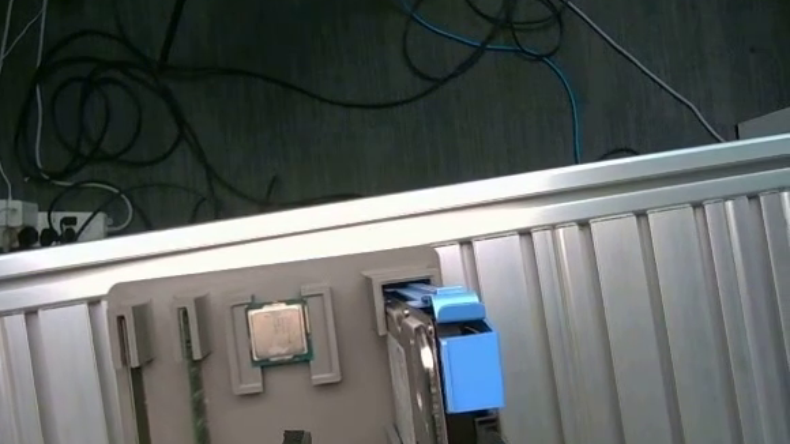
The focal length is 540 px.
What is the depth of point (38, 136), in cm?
112.9
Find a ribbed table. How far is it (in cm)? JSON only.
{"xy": [627, 324], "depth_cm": 34.6}
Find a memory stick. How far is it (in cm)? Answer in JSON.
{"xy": [198, 420], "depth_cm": 30.8}
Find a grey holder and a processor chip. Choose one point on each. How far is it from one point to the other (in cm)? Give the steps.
Grey holder: pixel (342, 425), depth ≈ 33.0 cm
Processor chip: pixel (275, 333), depth ≈ 32.0 cm
Difference in the image plane ≈ 7.1 cm
Depth difference = 33.0 - 32.0 = 1.0 cm
Straight-line distance = sqrt(difference in the image plane^2 + depth difference^2) = sqrt(7.1^2 + 1.0^2) = 7.2 cm
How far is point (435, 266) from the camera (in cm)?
33.4
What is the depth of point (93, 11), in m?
1.133
